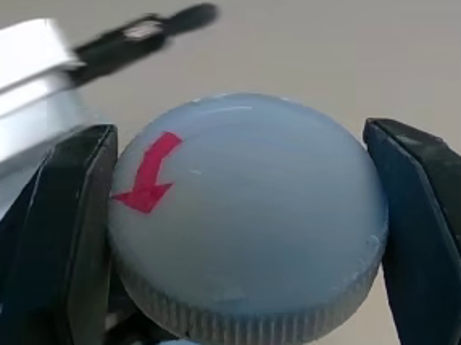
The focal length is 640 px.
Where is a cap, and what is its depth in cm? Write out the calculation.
Pixel: (249, 216)
Endpoints: (108, 223), (387, 223)
Apparent span = 387 − 108 = 279 px
Physical span ≈ 5.0 cm
Distance from the camera = focal length × physical span / apparent span = 640 × 5.0 / 279 = 11.5 cm
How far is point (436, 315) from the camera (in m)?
0.092
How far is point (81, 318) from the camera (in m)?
0.088
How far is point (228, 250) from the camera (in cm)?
10.8
